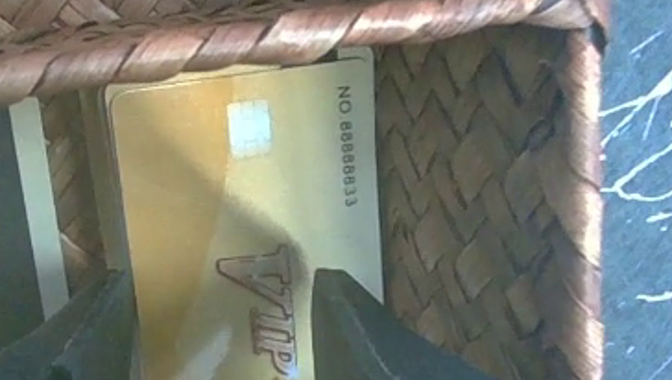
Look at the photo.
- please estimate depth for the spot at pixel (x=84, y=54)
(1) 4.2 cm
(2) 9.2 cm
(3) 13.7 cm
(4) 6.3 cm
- (2) 9.2 cm
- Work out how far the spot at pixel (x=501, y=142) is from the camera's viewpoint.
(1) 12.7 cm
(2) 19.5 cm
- (1) 12.7 cm
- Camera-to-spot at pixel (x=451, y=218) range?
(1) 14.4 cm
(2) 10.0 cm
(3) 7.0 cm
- (1) 14.4 cm
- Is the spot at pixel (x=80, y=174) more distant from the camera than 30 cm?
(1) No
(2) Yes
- (1) No
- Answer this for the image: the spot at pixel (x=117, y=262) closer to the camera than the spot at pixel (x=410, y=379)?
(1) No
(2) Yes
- (1) No
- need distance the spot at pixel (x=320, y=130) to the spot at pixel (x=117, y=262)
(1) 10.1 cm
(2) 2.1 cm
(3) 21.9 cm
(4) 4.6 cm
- (4) 4.6 cm
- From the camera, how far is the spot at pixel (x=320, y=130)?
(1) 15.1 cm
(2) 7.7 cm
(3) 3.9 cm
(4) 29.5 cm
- (1) 15.1 cm
